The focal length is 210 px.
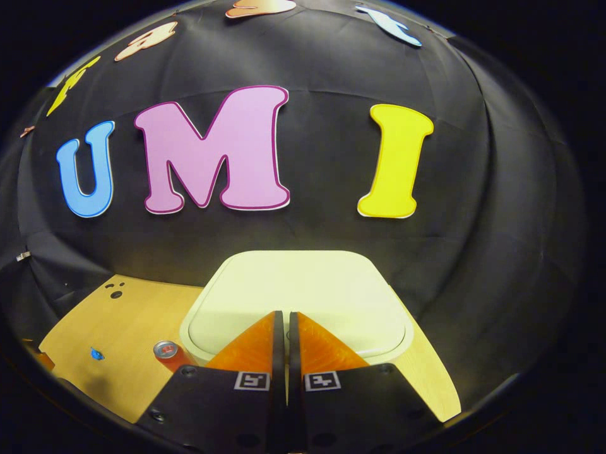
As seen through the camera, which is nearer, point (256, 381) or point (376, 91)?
point (256, 381)

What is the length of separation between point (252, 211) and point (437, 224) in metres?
0.463

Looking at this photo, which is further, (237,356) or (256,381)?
(237,356)

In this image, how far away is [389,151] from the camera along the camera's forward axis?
0.362m

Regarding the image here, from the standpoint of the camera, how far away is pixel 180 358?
23.8 centimetres

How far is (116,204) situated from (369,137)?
2.138 feet

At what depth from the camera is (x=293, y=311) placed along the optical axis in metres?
0.170

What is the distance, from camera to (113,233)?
419 millimetres

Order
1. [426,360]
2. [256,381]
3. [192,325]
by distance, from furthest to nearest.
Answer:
1. [426,360]
2. [192,325]
3. [256,381]

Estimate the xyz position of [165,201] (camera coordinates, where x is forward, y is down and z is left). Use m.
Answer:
(0.386, -0.071, 0.314)

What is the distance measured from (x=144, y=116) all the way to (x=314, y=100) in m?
0.376

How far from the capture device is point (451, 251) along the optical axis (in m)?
0.481

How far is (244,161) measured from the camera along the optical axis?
36.3 centimetres

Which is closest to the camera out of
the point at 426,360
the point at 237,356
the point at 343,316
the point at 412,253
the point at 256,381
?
the point at 256,381

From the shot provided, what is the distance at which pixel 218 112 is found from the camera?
309 millimetres

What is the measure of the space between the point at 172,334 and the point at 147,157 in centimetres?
50.7

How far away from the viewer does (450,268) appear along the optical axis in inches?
19.70

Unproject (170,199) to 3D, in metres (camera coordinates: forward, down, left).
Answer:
(0.384, -0.074, 0.299)

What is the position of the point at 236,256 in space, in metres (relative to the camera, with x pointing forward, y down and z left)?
(0.274, 0.048, 0.094)

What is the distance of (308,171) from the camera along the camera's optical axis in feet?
1.259

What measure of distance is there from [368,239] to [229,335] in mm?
401

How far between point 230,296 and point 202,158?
0.316 m

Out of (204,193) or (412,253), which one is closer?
(204,193)
